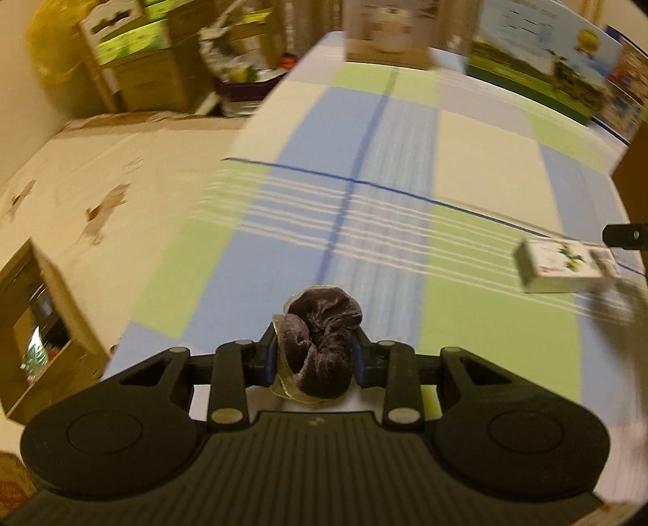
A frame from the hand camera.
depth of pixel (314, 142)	11.2 in
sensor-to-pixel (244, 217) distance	9.3 in
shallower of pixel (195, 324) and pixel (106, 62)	pixel (195, 324)
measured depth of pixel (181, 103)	32.6 in
